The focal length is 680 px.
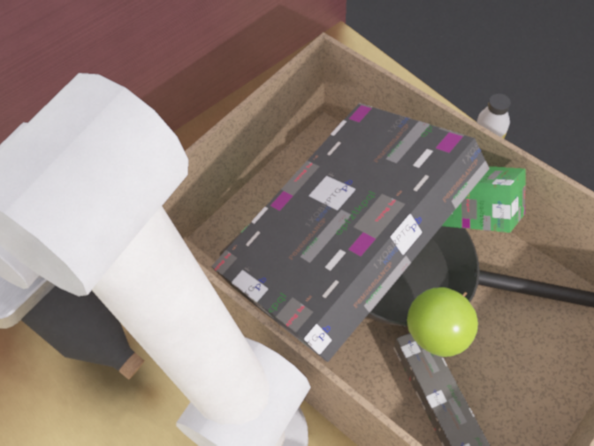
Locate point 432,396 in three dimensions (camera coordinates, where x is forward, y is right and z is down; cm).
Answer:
(85.6, 17.1, 21.8)

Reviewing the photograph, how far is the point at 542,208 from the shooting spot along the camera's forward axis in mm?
932

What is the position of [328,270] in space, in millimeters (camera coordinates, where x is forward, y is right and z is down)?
(759, 35, 53)

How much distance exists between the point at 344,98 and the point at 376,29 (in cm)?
158.0

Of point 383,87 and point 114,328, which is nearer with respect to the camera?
point 114,328

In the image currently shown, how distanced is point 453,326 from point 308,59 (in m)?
0.45

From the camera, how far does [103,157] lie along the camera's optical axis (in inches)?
16.60

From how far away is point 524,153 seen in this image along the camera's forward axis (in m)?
0.89

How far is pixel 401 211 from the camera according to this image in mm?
758

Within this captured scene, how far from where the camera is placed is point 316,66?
1040 millimetres

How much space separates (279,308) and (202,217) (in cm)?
31.6

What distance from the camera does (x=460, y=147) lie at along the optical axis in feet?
2.54

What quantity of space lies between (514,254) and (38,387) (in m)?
0.69

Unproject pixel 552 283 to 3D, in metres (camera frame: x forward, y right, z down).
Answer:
(0.974, 0.367, 0.087)

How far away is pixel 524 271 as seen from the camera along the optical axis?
3.234ft

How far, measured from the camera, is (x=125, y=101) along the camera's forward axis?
437 mm

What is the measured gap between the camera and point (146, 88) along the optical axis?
1.03 m

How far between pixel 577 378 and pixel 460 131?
0.36 metres

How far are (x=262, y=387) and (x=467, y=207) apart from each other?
360 millimetres
